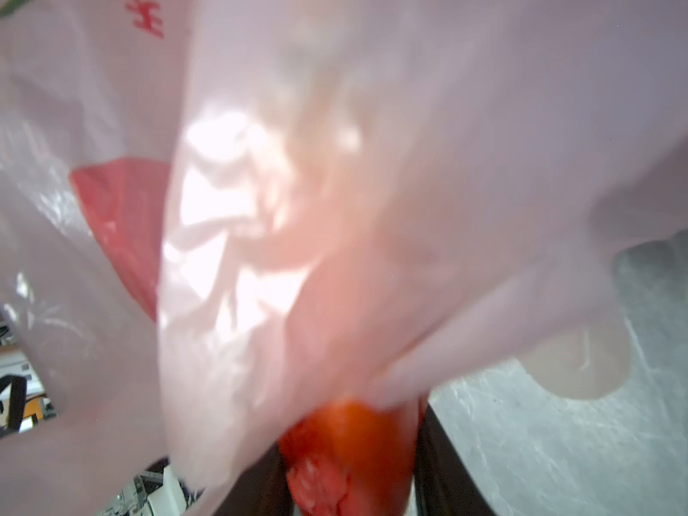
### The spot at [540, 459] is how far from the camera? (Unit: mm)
156 mm

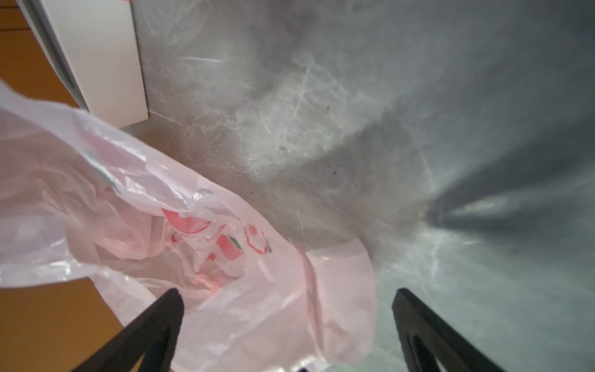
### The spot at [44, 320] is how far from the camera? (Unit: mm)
495 mm

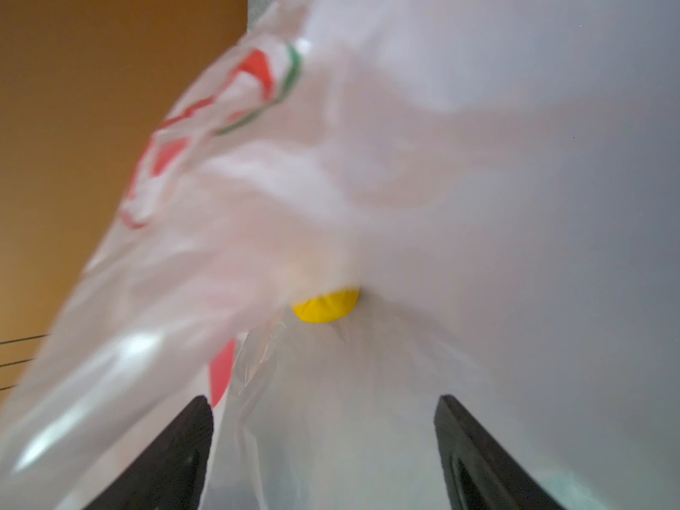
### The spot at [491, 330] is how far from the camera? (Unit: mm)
183 mm

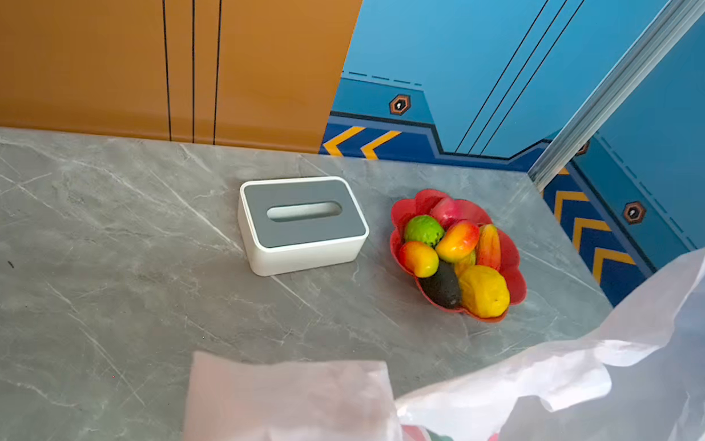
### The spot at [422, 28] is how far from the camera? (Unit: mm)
660 mm

